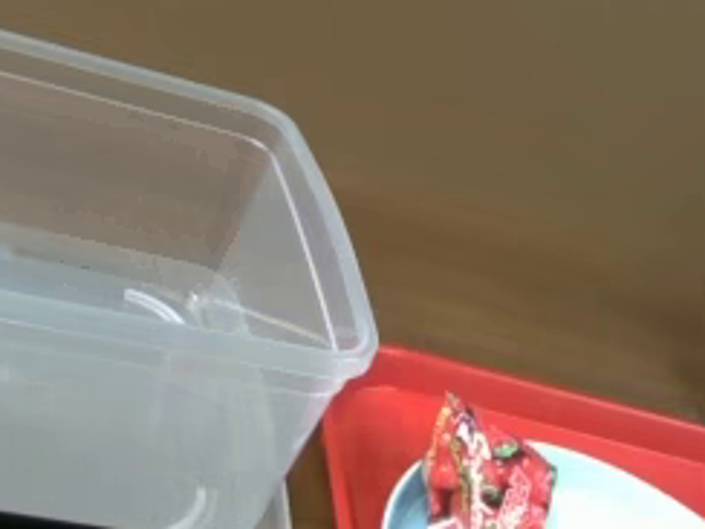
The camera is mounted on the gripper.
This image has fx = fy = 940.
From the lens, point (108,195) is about 16in away.
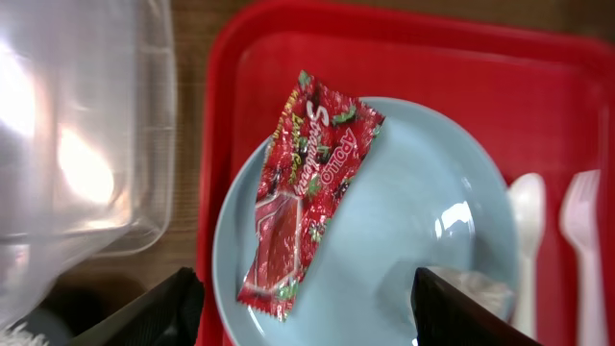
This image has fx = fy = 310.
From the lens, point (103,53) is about 7in away.
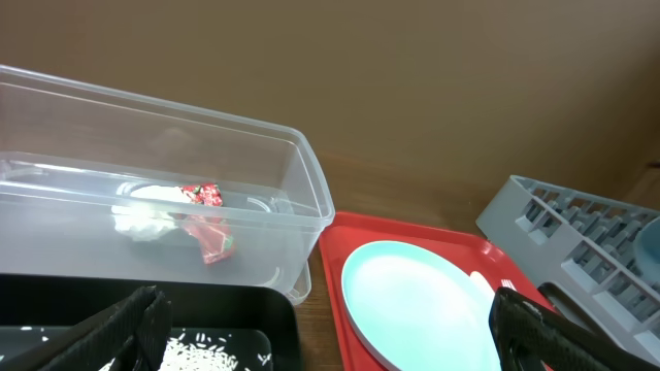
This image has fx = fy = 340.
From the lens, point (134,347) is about 3in away.
